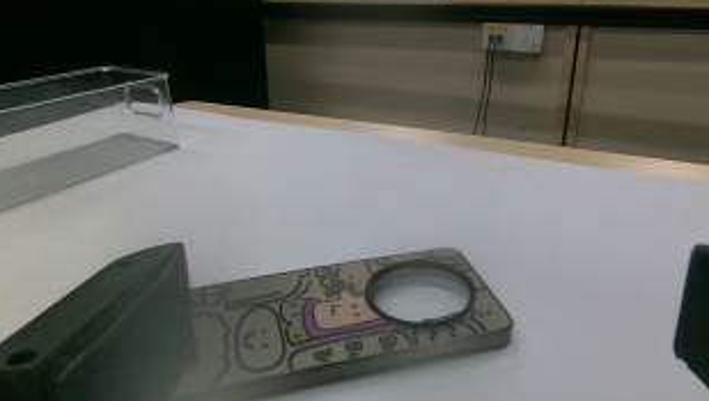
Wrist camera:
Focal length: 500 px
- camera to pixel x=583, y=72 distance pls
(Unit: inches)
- Pixel x=583, y=72 sits about 55.8 in away.
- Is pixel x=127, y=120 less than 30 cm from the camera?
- no
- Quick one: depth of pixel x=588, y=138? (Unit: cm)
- It's 148.4 cm away.
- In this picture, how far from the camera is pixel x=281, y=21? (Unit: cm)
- I'd say 177.5 cm.
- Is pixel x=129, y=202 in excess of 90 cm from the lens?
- no
